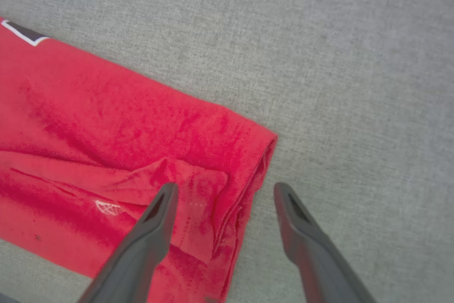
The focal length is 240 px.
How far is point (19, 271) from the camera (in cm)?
17.5
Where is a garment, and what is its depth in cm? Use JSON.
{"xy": [50, 137], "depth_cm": 14.9}
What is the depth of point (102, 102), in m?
0.146
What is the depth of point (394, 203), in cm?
13.5
